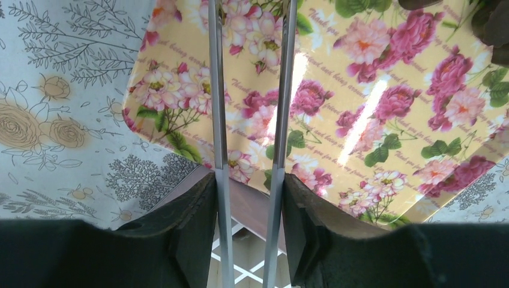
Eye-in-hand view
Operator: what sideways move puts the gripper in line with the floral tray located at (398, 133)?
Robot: 124 millimetres right.
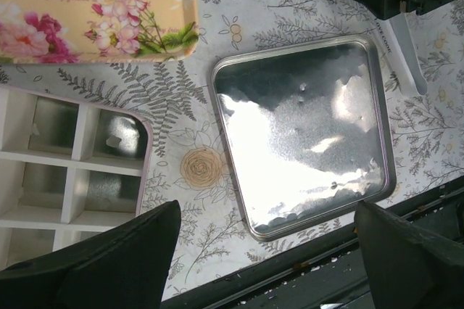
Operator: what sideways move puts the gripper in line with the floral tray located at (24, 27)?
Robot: 189 millimetres left.
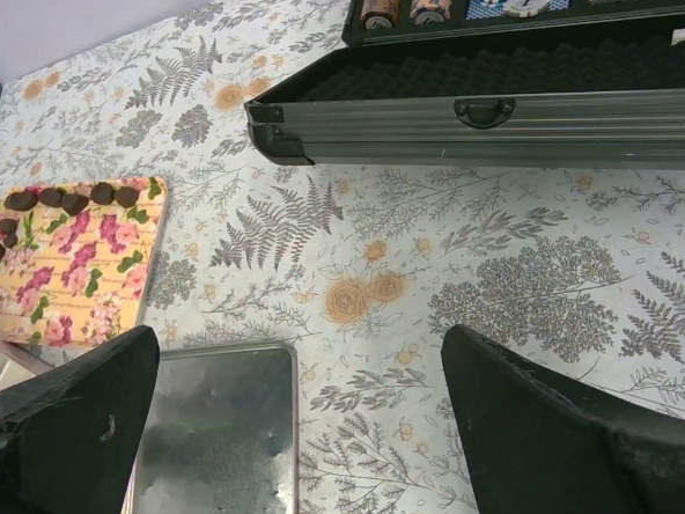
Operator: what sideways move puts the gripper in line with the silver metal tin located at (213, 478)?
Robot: 83 millimetres left.
